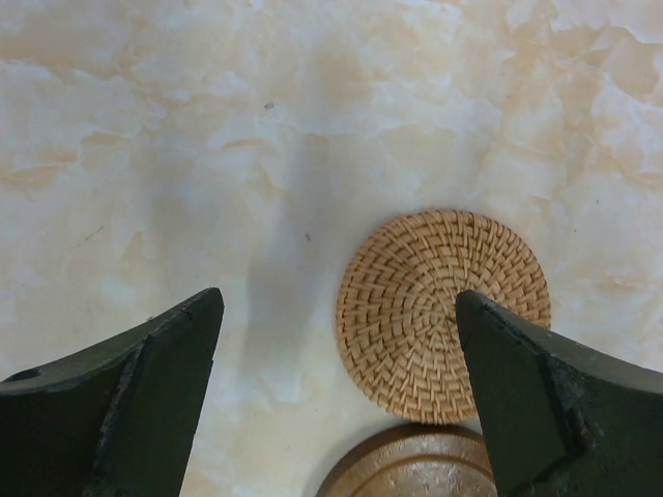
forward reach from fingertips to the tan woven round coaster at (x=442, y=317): 12 millimetres
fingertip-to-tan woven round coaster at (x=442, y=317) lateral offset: 46 millimetres to the right
